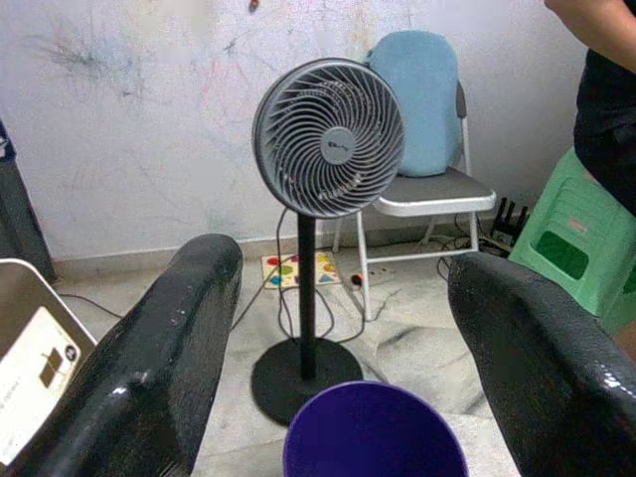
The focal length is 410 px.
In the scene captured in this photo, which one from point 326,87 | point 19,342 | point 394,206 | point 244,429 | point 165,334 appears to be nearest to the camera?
point 165,334

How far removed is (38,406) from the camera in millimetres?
253

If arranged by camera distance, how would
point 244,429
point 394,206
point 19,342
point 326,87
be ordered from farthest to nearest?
point 394,206, point 244,429, point 326,87, point 19,342

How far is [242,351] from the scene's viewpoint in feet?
3.69

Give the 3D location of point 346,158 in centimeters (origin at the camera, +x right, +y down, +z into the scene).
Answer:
(4.3, -13.1, 65.8)

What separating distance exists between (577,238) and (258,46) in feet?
3.36

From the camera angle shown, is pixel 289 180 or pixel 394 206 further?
pixel 394 206

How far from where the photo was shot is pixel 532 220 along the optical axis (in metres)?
1.11

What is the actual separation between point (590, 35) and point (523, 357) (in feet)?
3.25

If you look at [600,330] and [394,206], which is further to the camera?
[394,206]

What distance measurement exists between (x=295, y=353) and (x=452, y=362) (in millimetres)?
433

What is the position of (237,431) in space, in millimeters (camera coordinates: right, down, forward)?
(-188, 439, 917)

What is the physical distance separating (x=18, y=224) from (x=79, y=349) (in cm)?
109.5

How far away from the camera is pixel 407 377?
3.485 ft

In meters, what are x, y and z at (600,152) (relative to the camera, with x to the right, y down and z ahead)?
(0.616, -0.190, 0.880)

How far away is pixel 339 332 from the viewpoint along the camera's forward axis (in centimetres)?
119.0

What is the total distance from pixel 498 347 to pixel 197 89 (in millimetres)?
1291

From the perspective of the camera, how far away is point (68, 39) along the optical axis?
1067 millimetres

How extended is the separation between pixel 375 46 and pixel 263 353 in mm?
1000

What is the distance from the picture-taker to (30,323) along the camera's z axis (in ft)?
0.89

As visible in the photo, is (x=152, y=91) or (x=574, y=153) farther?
(x=152, y=91)

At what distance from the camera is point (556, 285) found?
7.5 centimetres

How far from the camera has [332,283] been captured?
1.38m
